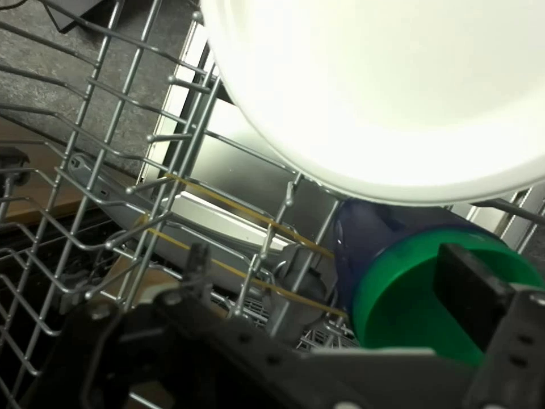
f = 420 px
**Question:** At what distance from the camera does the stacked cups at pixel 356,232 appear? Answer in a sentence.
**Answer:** The stacked cups at pixel 356,232 has a depth from the camera of 208 mm.

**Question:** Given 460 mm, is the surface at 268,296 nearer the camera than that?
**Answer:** Yep.

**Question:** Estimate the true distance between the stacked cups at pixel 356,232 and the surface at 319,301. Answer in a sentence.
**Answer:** The estimated distance from the surface at 319,301 to the stacked cups at pixel 356,232 is 82 mm.

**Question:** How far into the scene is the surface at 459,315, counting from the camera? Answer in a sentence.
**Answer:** The camera is separated from the surface at 459,315 by 147 mm.

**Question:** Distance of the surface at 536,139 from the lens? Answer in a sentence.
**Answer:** In camera coordinates, the surface at 536,139 has a depth of 143 mm.

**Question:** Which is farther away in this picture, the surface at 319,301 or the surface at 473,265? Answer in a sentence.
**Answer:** Of the surface at 319,301 and the surface at 473,265, the more remote from the camera is the surface at 319,301.

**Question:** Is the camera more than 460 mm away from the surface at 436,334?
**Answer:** Nope.

